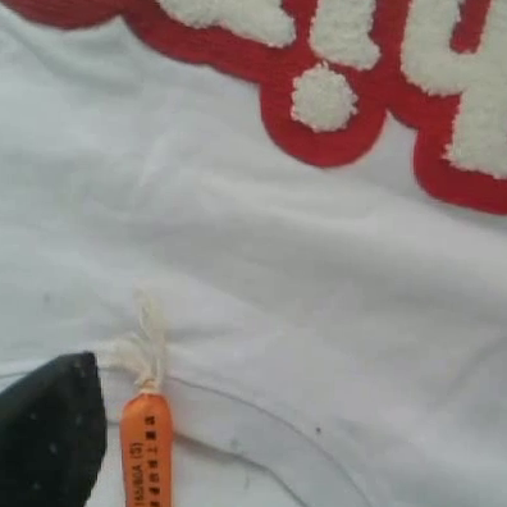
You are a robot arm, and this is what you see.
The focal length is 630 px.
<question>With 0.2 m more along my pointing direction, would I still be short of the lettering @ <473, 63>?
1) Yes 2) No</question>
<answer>2</answer>
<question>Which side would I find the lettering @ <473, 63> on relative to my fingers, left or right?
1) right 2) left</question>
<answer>1</answer>
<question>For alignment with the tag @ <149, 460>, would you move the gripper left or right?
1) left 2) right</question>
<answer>1</answer>
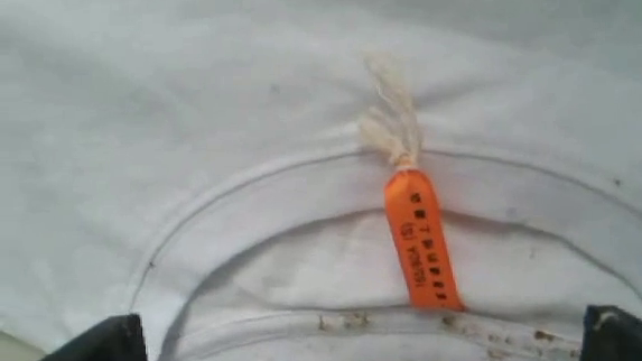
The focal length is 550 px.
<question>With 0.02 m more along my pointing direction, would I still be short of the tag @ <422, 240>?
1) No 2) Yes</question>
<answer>2</answer>
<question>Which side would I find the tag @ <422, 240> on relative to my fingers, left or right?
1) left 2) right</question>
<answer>2</answer>
